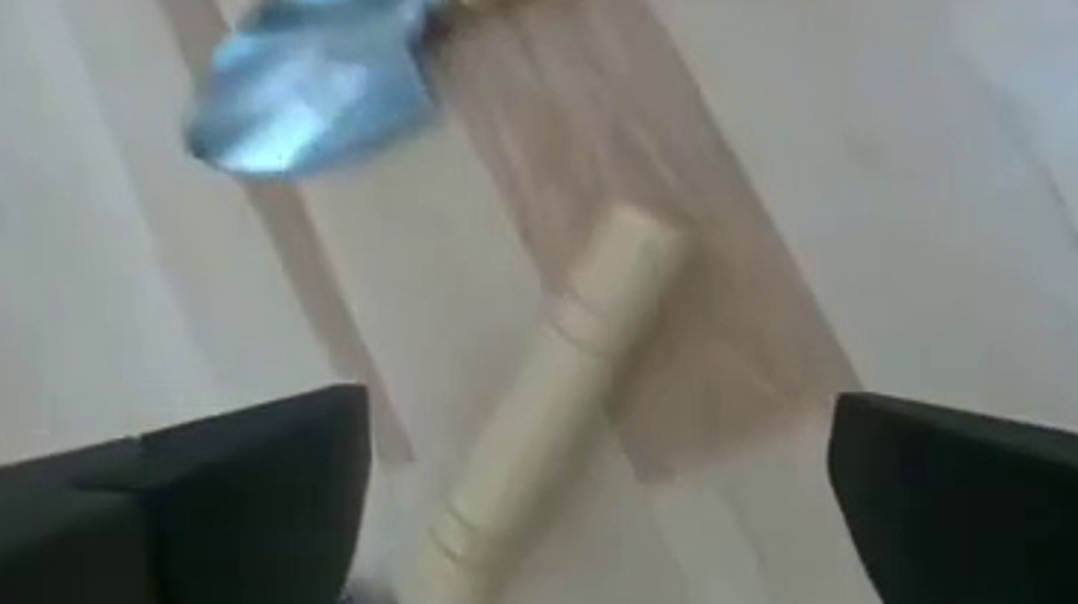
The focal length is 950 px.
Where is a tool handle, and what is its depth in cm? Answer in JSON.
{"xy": [530, 437], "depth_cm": 18.5}
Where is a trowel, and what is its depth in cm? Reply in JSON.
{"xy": [312, 94], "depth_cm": 20.3}
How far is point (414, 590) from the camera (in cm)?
19.5
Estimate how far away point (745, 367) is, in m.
0.170
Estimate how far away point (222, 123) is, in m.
0.212
